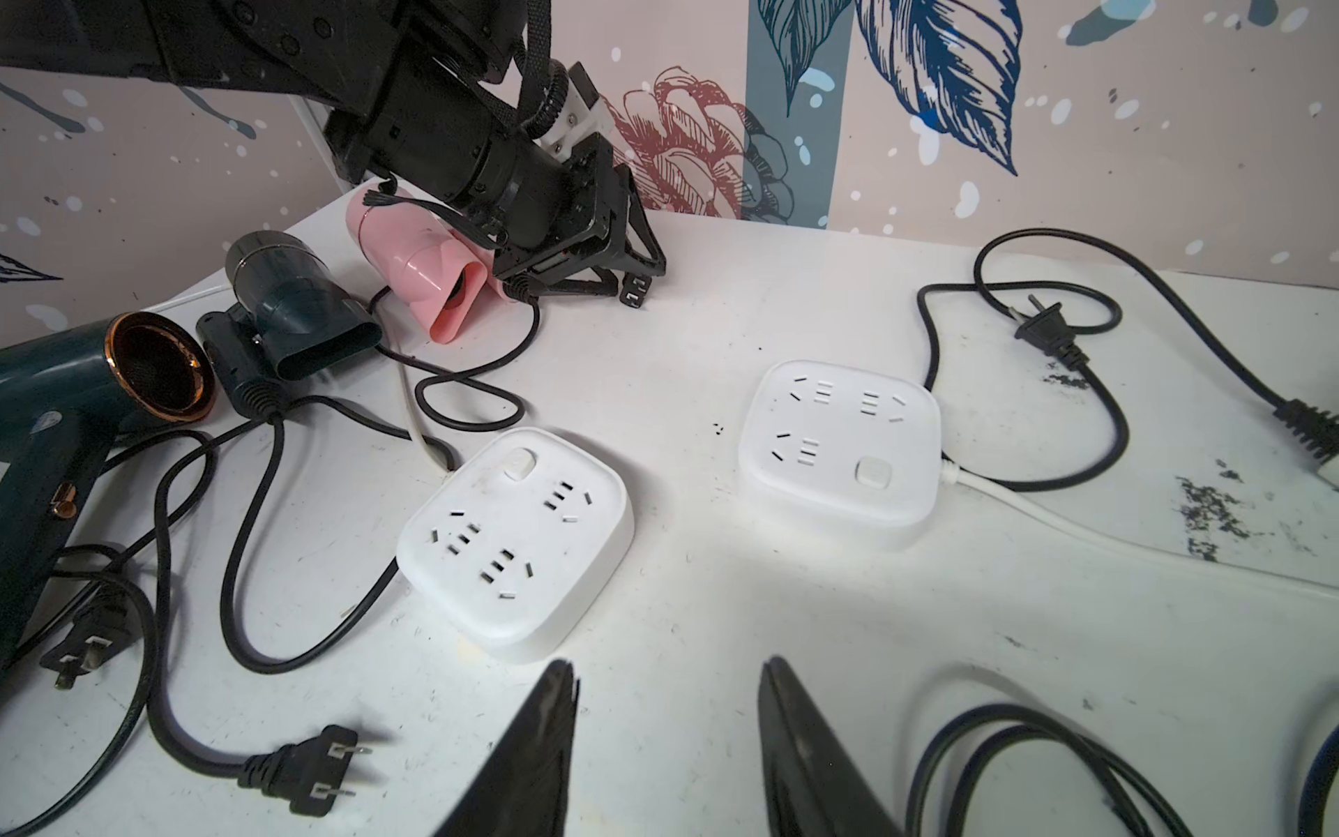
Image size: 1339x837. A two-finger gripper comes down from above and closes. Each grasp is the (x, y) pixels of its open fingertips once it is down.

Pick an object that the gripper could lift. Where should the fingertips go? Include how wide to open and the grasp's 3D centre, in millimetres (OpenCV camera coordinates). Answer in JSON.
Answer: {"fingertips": [[1030, 364], [1080, 329]], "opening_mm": 53, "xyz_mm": [255, -41, 307]}

